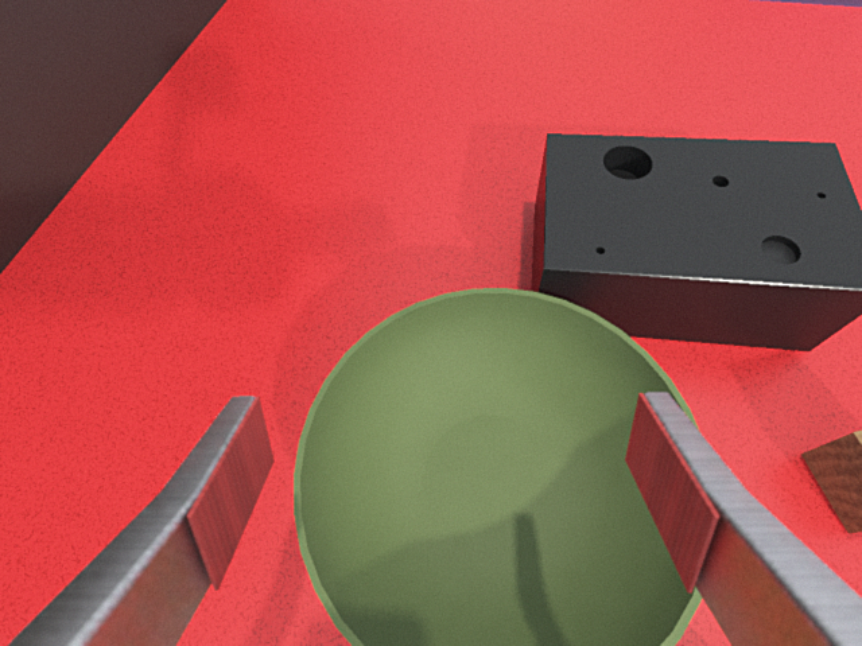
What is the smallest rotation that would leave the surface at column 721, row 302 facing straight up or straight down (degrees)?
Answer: 90
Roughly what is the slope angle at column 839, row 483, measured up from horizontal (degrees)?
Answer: 90
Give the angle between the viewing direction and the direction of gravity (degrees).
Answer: 29
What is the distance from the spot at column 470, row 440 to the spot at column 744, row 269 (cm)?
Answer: 15
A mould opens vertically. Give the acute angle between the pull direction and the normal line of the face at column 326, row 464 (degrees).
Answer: 62
